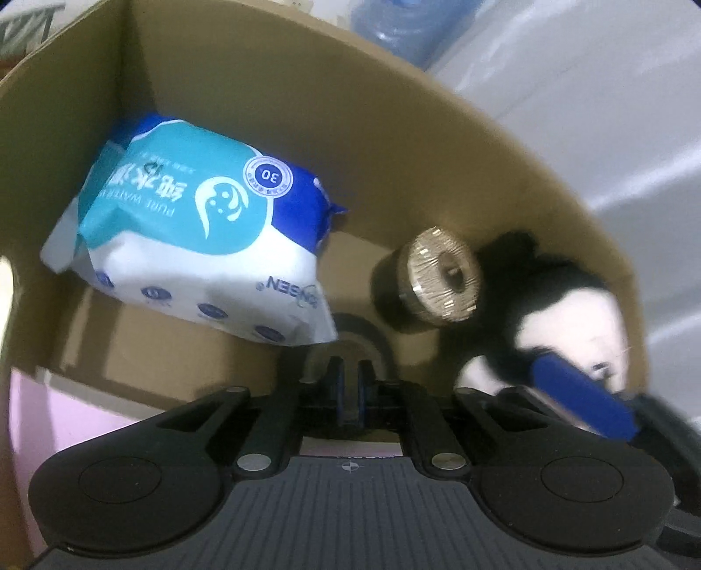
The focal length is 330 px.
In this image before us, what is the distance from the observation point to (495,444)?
66mm

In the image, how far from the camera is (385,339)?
0.23 meters

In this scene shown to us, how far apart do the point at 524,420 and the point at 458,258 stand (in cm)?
15.9

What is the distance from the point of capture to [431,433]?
7.4 centimetres

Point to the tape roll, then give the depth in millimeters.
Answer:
(460, 276), 219 millimeters

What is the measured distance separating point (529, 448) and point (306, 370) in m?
0.15

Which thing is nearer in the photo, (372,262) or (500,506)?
(500,506)

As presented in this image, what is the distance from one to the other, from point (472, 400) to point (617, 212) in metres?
0.34

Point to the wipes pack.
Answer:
[193,246]

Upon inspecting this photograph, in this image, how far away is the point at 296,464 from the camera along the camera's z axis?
63 mm

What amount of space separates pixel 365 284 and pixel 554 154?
311mm

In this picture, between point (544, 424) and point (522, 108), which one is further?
point (522, 108)

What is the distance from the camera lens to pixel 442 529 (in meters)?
0.04

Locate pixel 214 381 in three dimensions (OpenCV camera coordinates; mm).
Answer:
(-80, 54, 179)

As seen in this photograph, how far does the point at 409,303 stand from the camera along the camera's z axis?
0.701 feet

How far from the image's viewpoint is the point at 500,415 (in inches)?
3.18

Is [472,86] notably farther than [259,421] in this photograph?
Yes

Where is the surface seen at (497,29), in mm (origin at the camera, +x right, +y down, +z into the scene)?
(297, -524, 444)

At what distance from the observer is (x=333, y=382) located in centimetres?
11.2
